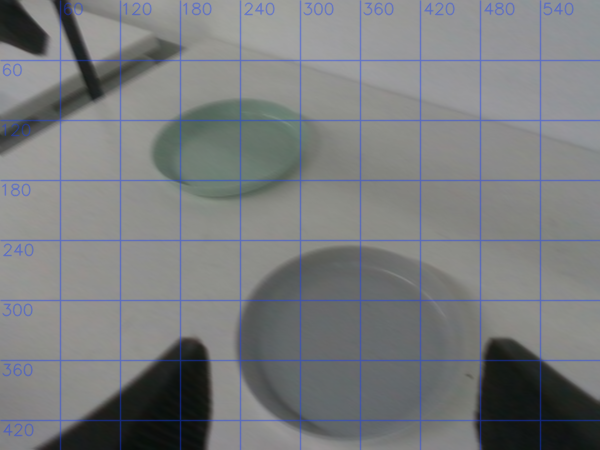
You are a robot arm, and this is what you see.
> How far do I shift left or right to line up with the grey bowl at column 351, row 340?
2.1 cm right
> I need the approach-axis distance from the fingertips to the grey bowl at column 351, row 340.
31.0 cm
